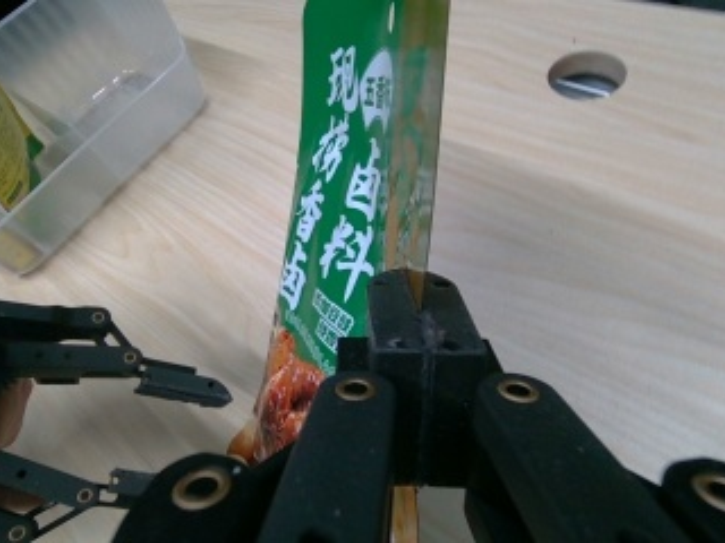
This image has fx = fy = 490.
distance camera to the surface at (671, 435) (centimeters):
21.5
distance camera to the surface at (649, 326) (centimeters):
24.0
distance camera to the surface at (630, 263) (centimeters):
25.8
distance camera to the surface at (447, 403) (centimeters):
7.8
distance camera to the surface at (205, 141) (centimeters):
39.9
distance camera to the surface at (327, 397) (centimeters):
6.9
